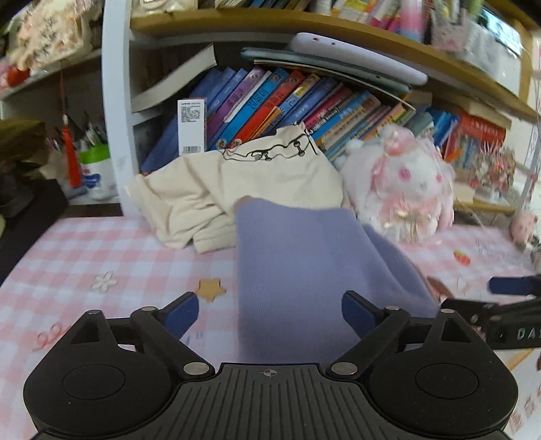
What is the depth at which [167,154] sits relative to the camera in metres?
0.415

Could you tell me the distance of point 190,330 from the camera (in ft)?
0.746

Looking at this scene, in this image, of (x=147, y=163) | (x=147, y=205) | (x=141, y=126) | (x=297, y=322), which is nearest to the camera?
(x=297, y=322)

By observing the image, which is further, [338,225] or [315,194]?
[315,194]

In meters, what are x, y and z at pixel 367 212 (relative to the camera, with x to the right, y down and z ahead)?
(0.144, -0.031, 0.359)

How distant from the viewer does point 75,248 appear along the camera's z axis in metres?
0.309

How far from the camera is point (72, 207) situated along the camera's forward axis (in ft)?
1.356

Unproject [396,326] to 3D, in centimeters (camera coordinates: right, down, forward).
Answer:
(4.5, 3.4, 8.0)

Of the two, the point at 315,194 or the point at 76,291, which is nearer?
the point at 76,291

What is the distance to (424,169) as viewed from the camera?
307mm

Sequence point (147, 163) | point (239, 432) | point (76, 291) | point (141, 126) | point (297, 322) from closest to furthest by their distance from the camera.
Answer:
point (239, 432) < point (297, 322) < point (76, 291) < point (141, 126) < point (147, 163)

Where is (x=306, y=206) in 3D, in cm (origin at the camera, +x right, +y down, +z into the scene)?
(5.1, -3.8, 36.4)

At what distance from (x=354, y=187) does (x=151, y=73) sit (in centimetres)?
43.4

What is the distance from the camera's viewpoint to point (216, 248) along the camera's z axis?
33.1 centimetres

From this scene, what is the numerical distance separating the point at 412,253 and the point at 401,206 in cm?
7.6

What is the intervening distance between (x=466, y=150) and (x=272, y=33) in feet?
1.575

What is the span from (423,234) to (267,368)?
15.80 inches

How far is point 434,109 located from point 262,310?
560 millimetres

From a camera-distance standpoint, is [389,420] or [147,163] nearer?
[389,420]

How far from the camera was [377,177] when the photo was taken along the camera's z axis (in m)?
0.333

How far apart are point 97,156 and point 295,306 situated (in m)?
0.453

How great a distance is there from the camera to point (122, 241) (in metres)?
0.335

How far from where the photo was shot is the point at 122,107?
0.293m
